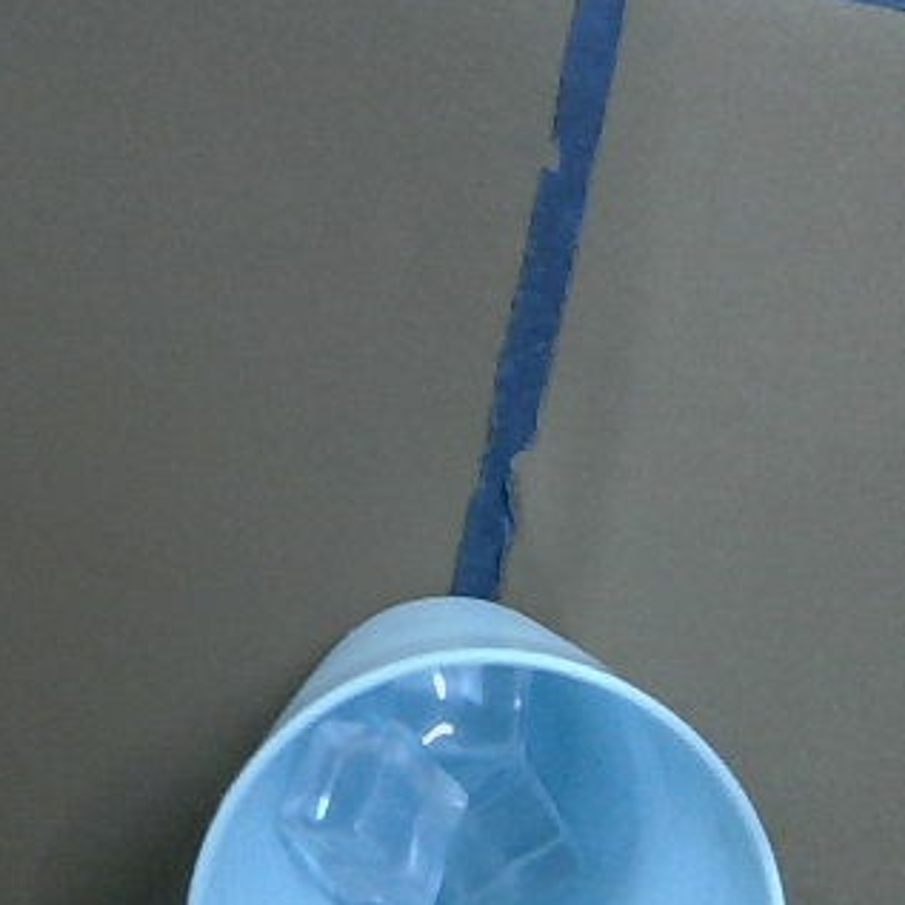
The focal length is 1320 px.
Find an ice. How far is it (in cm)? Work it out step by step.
Location: (369, 812)
Edges: (345, 900), (398, 722)
Span in pixels = √((398 - 345)² + (900 - 722)²) = 186 px
Real span ≈ 3.2 cm
Distance from the camera = focal length · real span / span in pixels = 1320 · 3.2 / 186 = 22.7 cm
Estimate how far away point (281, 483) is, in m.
0.249
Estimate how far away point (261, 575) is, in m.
0.249
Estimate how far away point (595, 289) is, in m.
0.248
